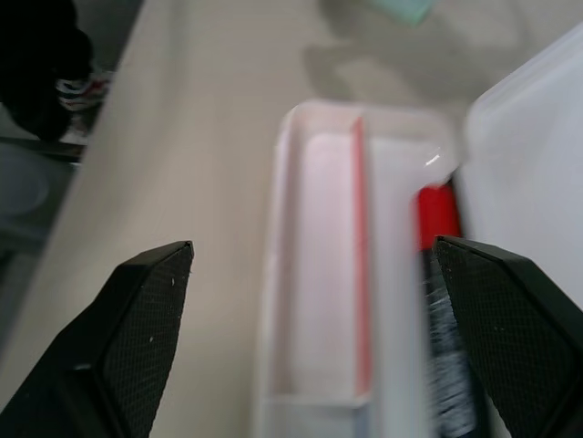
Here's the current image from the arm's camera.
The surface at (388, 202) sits 7 in from the camera.
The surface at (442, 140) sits 8 in from the camera.
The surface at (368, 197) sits 7 in from the camera.
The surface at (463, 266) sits 4 in from the camera.
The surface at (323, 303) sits 6 in from the camera.
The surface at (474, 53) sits 9 in from the camera.
